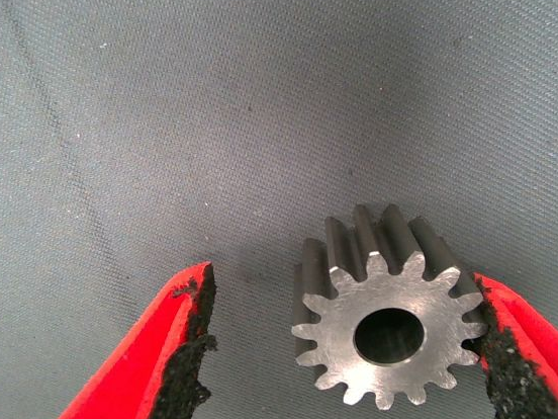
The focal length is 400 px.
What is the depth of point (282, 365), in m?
0.121
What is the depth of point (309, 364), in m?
0.085
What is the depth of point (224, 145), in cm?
9.7
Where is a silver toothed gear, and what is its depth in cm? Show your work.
Location: (389, 332)
Endpoints: (389, 206), (389, 408)
Size in pixels = 408 - 206 = 202 px
True size ≈ 4.6 cm
Distance = focal length * true size / size in pixels = 400 * 4.6 / 202 = 9.1 cm
